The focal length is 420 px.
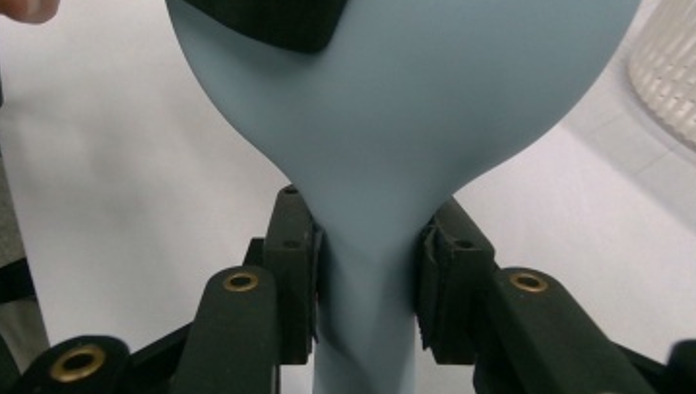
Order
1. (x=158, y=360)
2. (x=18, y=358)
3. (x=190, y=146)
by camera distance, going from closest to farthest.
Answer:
(x=158, y=360), (x=190, y=146), (x=18, y=358)

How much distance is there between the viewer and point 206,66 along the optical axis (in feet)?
0.227

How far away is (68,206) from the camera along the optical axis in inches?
7.63

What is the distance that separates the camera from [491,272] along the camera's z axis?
0.248 feet

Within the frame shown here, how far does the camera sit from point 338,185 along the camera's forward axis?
76 mm

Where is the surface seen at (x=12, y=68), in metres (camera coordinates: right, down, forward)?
(-0.201, -0.077, 0.243)

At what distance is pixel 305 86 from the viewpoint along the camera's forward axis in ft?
0.219

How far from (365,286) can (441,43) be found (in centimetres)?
4.6

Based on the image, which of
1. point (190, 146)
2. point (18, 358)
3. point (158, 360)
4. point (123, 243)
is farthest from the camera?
point (18, 358)

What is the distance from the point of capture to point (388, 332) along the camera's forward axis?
0.084 meters

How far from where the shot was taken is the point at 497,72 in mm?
65

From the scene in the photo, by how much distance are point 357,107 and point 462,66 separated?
17mm

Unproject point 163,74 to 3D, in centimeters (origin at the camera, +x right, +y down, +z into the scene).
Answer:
(-11.0, -7.3, 24.7)

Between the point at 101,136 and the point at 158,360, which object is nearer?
the point at 158,360

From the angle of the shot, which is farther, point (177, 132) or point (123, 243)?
point (177, 132)

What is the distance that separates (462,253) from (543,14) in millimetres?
39

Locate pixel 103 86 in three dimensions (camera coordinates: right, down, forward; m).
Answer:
(-0.142, -0.065, 0.239)

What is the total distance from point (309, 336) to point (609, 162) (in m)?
0.208

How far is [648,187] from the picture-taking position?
0.215 m

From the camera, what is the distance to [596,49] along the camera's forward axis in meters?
0.067

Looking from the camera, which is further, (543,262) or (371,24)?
(543,262)

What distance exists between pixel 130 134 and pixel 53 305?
0.309ft

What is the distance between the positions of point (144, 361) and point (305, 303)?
2.7 cm
